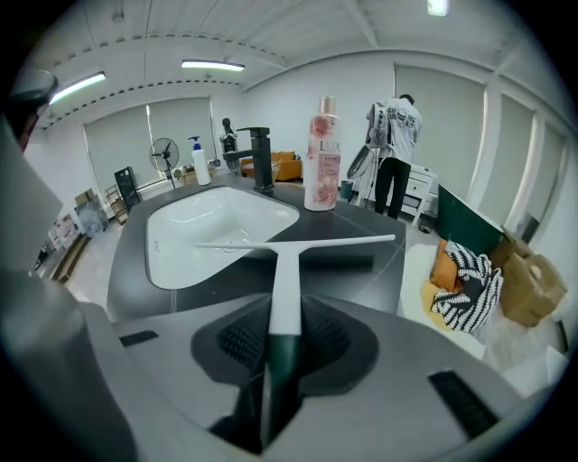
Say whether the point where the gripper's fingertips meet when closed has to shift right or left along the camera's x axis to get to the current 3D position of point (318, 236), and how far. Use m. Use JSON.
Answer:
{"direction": "right", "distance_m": 0.051}

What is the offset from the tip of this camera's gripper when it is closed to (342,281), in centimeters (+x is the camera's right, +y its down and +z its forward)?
(6.8, 1.0, 3.8)

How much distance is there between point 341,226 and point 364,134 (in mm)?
2600

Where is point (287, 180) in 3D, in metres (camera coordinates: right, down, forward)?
(-0.058, -1.121, 3.070)

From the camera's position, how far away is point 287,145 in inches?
118.69

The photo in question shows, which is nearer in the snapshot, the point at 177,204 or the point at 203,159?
the point at 177,204

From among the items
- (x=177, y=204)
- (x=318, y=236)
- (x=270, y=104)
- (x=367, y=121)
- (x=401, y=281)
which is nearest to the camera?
(x=401, y=281)

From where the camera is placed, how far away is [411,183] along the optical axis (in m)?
1.412

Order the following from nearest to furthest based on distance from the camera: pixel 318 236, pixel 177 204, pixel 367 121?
1. pixel 318 236
2. pixel 177 204
3. pixel 367 121

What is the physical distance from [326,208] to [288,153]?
303.3 centimetres

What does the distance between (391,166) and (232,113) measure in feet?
14.507

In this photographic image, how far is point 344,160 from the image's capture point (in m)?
2.339

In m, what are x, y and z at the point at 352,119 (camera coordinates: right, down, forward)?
(1.100, -1.909, 1.886)

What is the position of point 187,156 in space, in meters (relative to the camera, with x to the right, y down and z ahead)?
(-2.819, -1.961, 2.945)

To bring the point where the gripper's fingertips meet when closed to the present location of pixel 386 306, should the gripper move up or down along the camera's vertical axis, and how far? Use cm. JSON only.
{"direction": "down", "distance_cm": 3.0}

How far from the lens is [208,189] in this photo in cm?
47.3

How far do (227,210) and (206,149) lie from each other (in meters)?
4.196

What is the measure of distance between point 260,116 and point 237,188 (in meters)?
3.977

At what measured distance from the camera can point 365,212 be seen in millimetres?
274

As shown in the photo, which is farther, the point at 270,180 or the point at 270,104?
the point at 270,104

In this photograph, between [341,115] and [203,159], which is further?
[341,115]

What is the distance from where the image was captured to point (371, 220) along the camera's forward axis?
247 mm

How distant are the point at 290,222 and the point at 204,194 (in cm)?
37.9

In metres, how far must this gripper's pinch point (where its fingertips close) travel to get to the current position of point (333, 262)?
0.090

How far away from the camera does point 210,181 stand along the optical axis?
517 mm

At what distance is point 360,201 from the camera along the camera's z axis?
2062mm

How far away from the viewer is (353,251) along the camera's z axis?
183 millimetres
